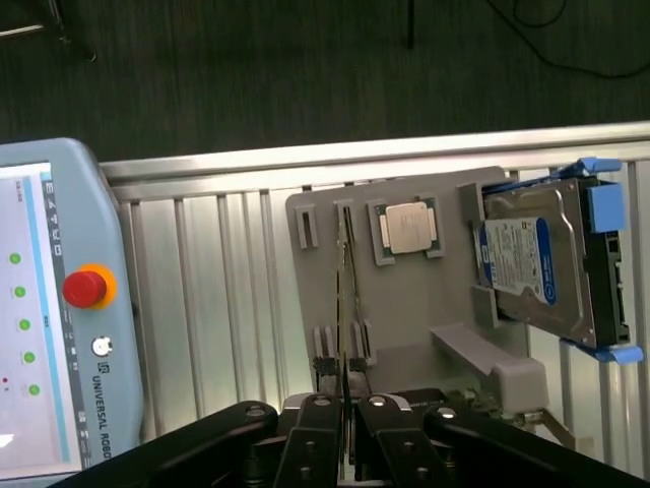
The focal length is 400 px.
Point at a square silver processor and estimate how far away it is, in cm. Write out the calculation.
Location: (409, 231)
Edge pixels: (381, 231), (435, 224)
Apparent size = sqrt((435 - 381)^2 + (231 - 224)^2) = 54 px
Real size: about 4.9 cm
Distance from the camera = focal length * real size / apparent size = 400 * 4.9 / 54 = 36.3 cm
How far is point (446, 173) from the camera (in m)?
0.373
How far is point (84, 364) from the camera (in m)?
0.328
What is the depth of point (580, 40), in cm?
124.1
